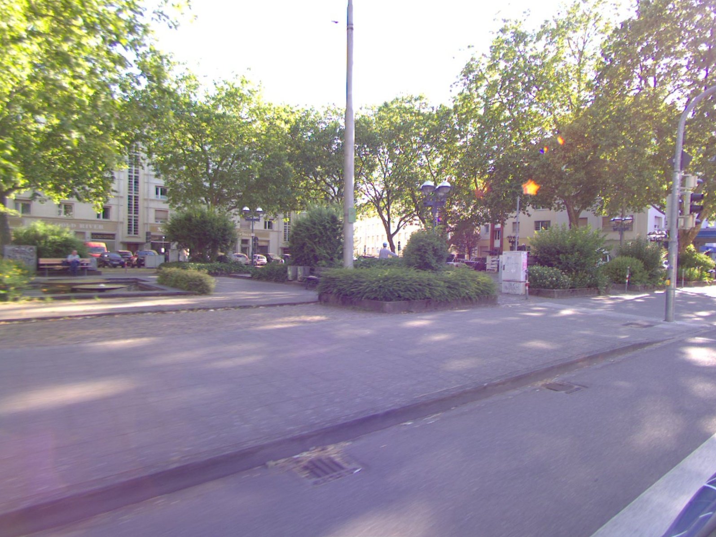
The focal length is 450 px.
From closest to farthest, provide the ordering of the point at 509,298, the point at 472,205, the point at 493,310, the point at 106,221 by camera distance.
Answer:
the point at 493,310 → the point at 509,298 → the point at 472,205 → the point at 106,221

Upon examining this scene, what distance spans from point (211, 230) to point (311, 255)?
8.47 metres

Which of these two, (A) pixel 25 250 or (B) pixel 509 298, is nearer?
(B) pixel 509 298

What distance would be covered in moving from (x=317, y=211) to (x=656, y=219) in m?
47.2

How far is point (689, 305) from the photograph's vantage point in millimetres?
13847

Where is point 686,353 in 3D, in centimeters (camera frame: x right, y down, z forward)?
(536, 133, 726)

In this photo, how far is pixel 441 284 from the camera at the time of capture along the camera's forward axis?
11.8m

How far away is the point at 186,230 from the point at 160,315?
16479 millimetres

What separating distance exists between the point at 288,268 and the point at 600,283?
12.9 m

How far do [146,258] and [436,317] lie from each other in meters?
33.7

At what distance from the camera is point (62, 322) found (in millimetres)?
8199

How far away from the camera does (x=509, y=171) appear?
35997 mm

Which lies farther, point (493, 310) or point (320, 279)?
point (320, 279)

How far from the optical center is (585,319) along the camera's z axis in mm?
10457

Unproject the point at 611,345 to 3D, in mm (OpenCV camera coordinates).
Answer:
(4223, 1223, 7410)

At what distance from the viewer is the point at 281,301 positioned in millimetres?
11976

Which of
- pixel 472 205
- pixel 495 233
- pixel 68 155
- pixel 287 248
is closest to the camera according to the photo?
pixel 287 248

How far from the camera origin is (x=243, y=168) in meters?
37.6

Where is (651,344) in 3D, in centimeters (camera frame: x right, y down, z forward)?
(530, 132, 804)

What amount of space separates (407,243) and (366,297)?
2.89m

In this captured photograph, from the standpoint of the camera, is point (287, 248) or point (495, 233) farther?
point (495, 233)

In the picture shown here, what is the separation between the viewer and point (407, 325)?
8559mm

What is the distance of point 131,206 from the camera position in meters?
55.3
